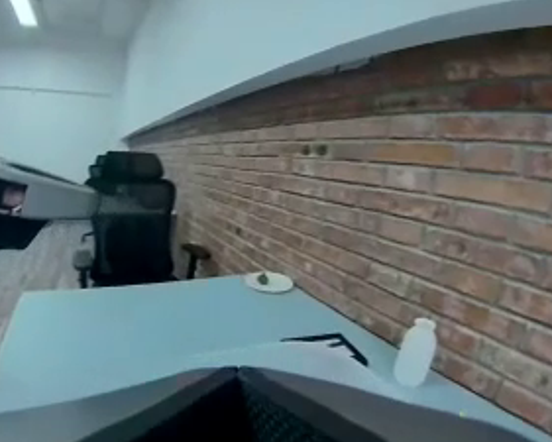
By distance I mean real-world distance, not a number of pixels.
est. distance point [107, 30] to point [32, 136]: 1.85 m
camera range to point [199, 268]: 1.64 m
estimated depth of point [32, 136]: 3.12 m
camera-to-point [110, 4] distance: 2.80 m
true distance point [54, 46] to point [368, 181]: 4.61 m
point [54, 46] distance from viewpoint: 3.03 m
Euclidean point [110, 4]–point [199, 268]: 3.52 m
